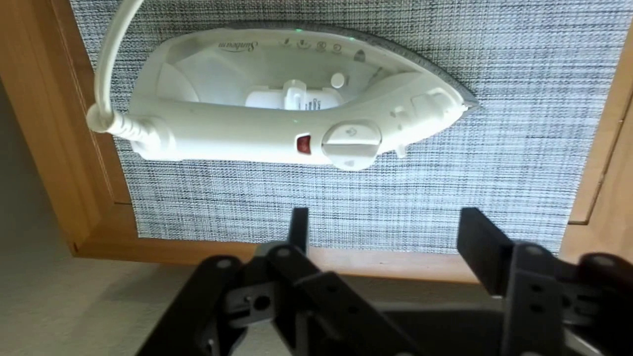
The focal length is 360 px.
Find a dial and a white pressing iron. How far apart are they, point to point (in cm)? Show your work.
Dial: pixel (351, 146), depth ≈ 20.3 cm
White pressing iron: pixel (247, 130), depth ≈ 20.9 cm
Difference across the image ≈ 6.0 cm
Depth difference = 20.9 - 20.3 = 0.6 cm
Distance = √(difference across the image² + depth difference²) = √(6.0² + 0.6²) = 6.0 cm
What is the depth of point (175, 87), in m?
0.249
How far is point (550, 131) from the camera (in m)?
0.307
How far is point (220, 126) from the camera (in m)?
0.211
